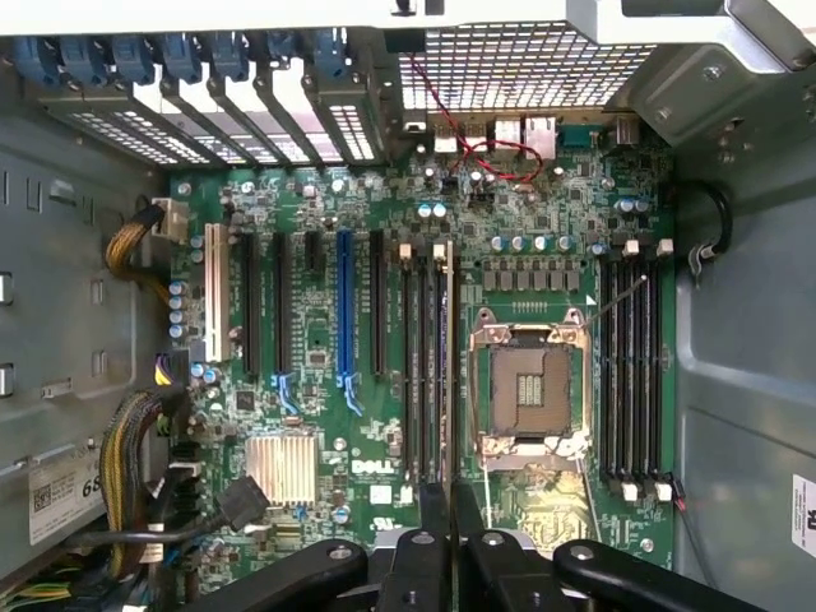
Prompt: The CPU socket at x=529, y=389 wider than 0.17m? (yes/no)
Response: No

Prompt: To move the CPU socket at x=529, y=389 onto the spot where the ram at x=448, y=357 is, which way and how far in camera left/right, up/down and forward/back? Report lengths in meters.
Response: Left: 0.051m, up: 0.020m, forward: 0.002m

